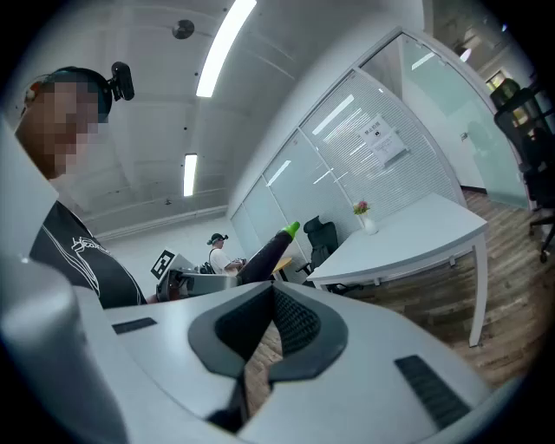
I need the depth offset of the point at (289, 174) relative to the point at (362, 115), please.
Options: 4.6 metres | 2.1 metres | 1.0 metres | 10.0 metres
1.0 metres
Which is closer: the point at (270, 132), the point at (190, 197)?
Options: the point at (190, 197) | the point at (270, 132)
the point at (270, 132)
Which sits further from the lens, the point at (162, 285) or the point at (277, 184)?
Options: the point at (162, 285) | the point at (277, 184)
the point at (277, 184)
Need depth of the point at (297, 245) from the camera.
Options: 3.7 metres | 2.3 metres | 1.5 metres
2.3 metres
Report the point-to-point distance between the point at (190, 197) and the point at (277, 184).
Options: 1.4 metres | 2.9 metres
2.9 metres
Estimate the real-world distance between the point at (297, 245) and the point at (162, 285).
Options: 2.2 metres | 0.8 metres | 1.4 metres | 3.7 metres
2.2 metres
